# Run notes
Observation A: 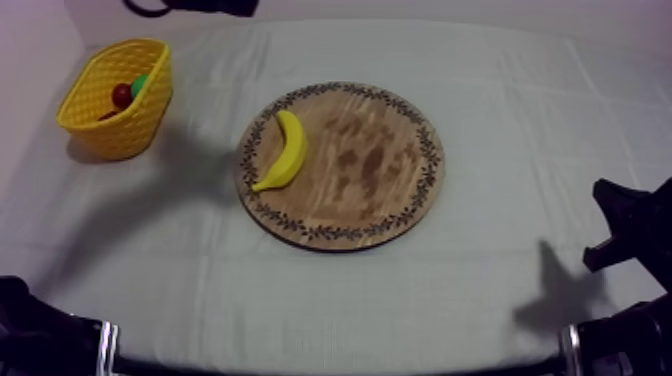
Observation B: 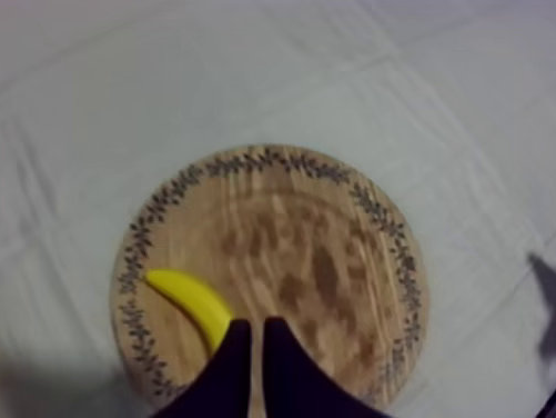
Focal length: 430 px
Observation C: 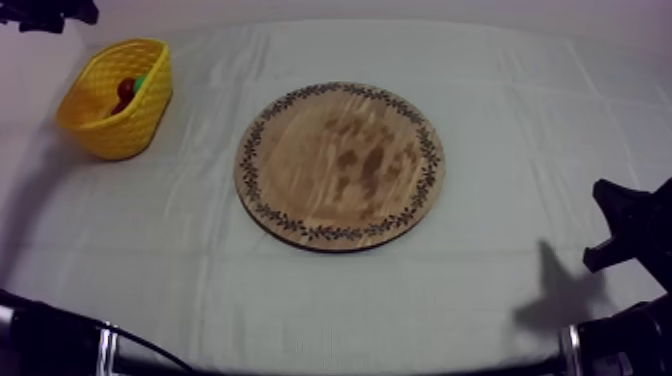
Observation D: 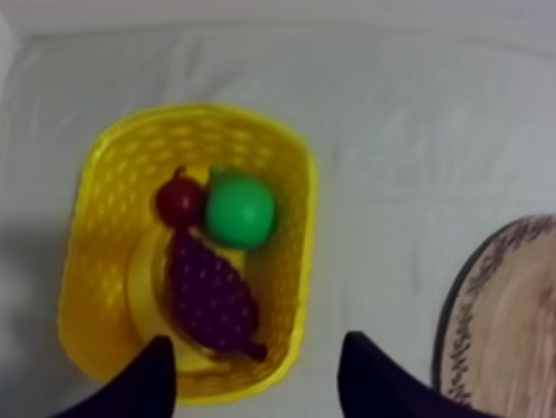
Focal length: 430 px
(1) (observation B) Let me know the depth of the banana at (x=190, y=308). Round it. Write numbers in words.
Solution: forty-two centimetres
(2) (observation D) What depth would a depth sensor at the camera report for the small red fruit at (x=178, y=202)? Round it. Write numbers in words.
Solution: thirty-nine centimetres
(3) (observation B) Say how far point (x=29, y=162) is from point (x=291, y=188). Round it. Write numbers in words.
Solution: thirty-two centimetres
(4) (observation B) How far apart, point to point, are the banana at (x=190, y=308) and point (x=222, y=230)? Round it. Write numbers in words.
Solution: nine centimetres
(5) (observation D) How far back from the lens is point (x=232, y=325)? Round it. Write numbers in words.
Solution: thirty-six centimetres
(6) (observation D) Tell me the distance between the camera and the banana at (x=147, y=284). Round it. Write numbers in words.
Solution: thirty-nine centimetres
